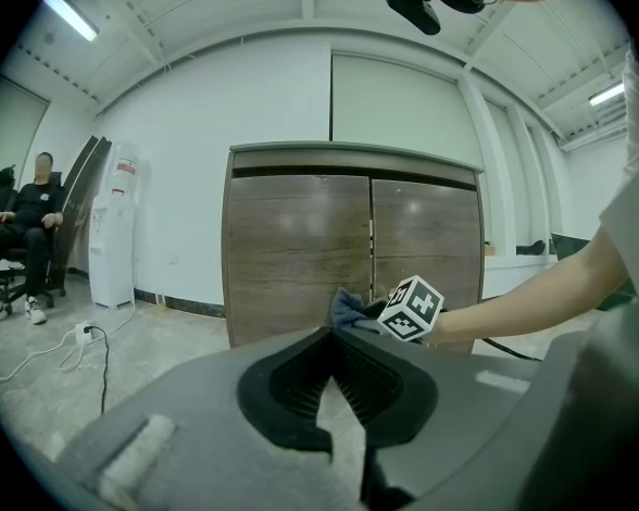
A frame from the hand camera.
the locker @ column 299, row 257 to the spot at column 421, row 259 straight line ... 0.309 m
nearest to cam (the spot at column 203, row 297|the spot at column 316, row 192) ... The spot at column 316, row 192
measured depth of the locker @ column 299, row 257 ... 0.383 m
